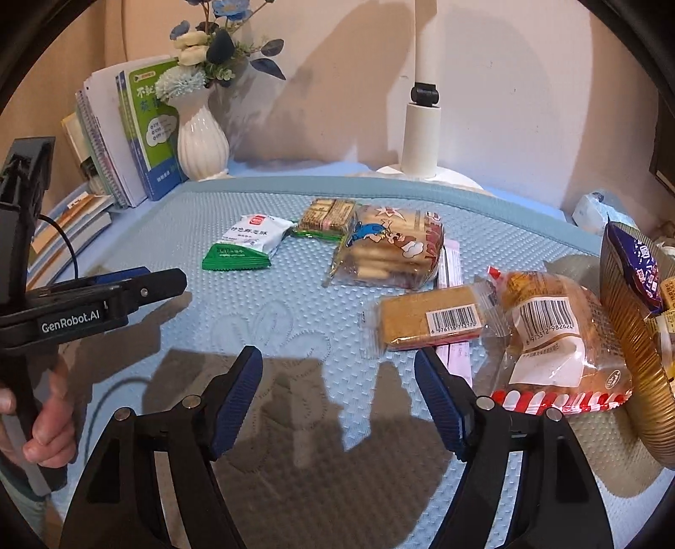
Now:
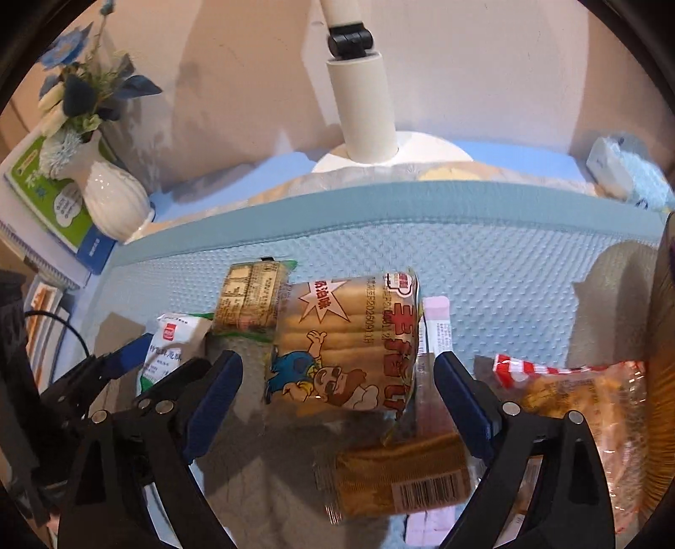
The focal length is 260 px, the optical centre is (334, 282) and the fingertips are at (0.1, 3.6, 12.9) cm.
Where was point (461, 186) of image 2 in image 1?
[473, 194]
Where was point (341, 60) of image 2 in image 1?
[417, 104]
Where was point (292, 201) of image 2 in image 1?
[364, 178]
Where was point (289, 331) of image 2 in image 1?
[367, 219]
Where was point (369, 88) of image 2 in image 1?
[429, 128]
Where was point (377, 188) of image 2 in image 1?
[421, 184]
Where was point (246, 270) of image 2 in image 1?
[329, 201]
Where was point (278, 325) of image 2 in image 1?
[359, 217]
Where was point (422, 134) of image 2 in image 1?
[453, 171]
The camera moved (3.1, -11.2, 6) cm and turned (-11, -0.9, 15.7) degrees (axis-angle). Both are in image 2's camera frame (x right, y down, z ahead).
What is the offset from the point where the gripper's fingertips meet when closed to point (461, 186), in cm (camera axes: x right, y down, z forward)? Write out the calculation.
Match in image 1: (473, 194)
Lens distortion: too large to triangulate
Estimated depth ≈ 15.8 cm
Right of the camera ≈ 8.9 cm
Down from the camera ≈ -6.7 cm
From the fingertips = (right, down, depth) - fingertips = (8.9, -6.7, 15.8) - (0.1, 3.6, 12.9) = (8.8, -10.3, 2.9) cm
If I closed now, would that point be between the fingertips? no
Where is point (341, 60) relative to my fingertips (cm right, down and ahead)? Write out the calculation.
Match in image 1: (417, 104)
Lens distortion: too large to triangulate
Estimated depth ≈ 14.4 cm
Right of the camera ≈ 0.6 cm
Down from the camera ≈ -16.9 cm
From the fingertips = (right, down, depth) - fingertips = (0.6, -16.9, 14.4) - (0.1, 3.6, 12.9) = (0.5, -20.5, 1.5) cm
If I closed now, would that point be between the fingertips? no
